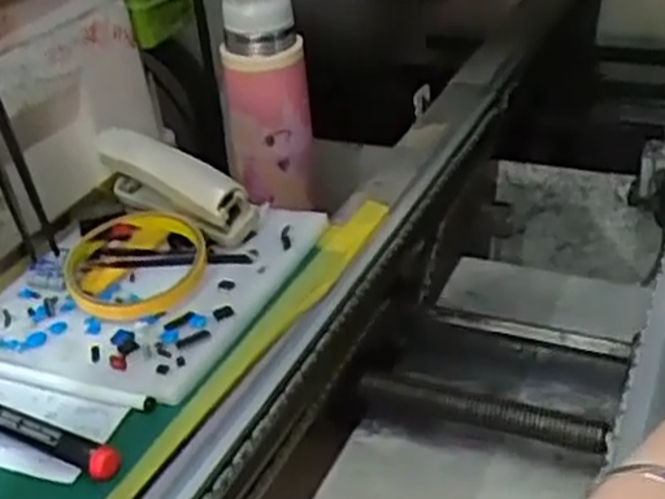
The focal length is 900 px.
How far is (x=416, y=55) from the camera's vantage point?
0.98 metres

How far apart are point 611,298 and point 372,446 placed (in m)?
0.23

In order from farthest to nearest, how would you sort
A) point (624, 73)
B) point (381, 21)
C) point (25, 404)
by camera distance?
point (381, 21) > point (624, 73) > point (25, 404)

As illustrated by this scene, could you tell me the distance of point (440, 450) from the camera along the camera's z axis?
0.57 metres

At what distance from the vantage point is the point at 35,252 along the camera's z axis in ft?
1.84

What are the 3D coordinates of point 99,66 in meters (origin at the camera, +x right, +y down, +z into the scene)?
(-0.177, -0.138, 0.678)

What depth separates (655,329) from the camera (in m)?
0.50

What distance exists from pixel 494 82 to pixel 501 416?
0.35 meters

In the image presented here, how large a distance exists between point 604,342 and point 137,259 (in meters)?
0.31

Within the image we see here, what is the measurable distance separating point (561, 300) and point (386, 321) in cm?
15.1

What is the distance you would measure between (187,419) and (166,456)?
0.03 m

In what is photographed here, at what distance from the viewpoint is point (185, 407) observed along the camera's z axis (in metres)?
0.45

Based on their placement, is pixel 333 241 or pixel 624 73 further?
pixel 624 73

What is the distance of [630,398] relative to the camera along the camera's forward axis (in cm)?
45.7

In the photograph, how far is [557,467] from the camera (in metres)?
0.56

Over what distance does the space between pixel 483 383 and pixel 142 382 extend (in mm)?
269

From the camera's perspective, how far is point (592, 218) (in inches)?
31.02

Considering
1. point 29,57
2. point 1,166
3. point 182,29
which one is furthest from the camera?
point 182,29

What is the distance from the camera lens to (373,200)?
2.009ft

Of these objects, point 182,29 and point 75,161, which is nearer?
point 75,161

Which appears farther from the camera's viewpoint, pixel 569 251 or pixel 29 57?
pixel 569 251

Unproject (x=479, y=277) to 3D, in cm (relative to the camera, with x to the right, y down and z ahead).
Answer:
(11.8, 2.2, 72.2)

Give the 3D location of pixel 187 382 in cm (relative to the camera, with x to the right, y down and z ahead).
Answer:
(-7.4, 6.8, 46.1)
